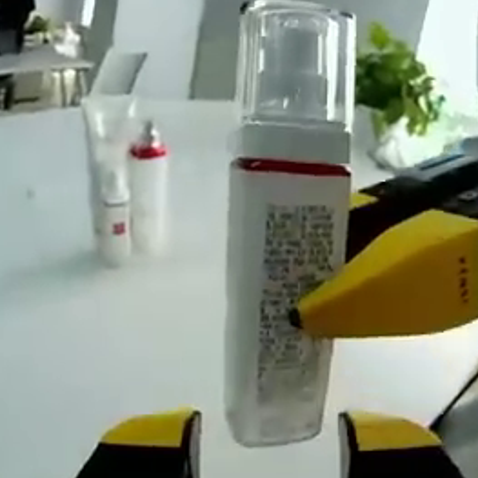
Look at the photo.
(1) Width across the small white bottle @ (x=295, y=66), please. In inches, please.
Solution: Approximately 1.0 inches.
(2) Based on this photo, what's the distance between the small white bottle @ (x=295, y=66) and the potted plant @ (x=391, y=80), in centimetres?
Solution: roughly 102.7 centimetres
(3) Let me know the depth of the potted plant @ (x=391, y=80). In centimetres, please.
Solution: It's 97.1 centimetres away.
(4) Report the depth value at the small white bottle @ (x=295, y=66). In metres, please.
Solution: 0.079 metres, roughly.
